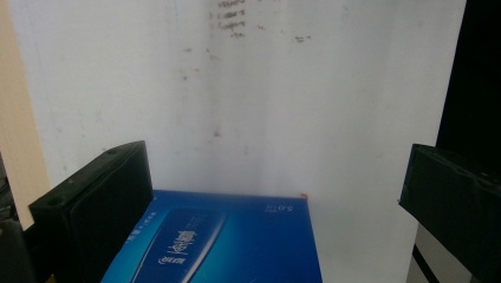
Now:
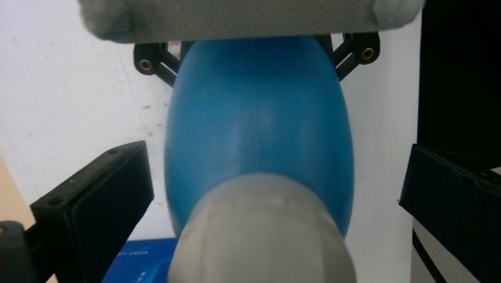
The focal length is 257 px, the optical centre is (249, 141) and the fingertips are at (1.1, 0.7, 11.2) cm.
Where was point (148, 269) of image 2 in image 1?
[159, 211]
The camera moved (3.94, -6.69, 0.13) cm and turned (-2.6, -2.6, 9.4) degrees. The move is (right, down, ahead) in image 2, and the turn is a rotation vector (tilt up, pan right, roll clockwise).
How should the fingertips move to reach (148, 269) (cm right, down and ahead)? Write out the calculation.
Match in image 1: (159, 211)
Lens distortion: small
Without the rotation = (159, 211) rotated by (2.6, 2.6, -9.4) degrees = (184, 210)
Disparity in y = 210 − 269 = -59 px
Pixels from centre = 210 − 141 = 69 px
Depth = (focal length × move down − pixels from centre × move ahead) ÷ disparity = (257 × (-6.69) − 69 × 0.13) ÷ (-59) = (-1719.33 − 8.97) ÷ (-59) = -1728.3 ÷ (-59) = 29.3 cm
Right of the camera ≈ -11.7 cm
Down from the camera ≈ 14.8 cm
From the fingertips = (right, down, depth) − fingertips = (-11.7, 14.8, 29.3) − (1.1, 0.7, 11.2) = (-12.8, 14.1, 18.1) cm
Between the fingers? no
